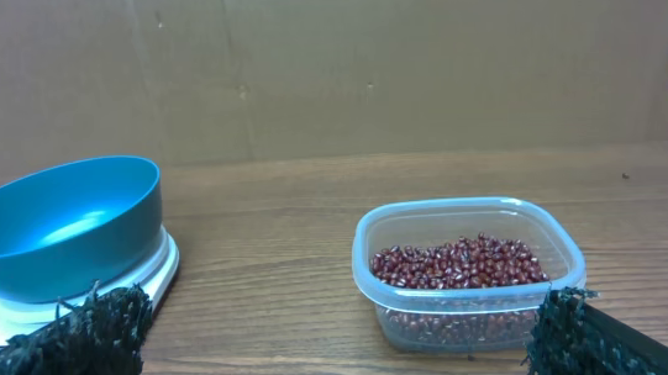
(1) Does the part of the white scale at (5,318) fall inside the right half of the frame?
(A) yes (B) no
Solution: B
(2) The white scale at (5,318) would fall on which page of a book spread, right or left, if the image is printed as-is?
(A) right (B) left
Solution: B
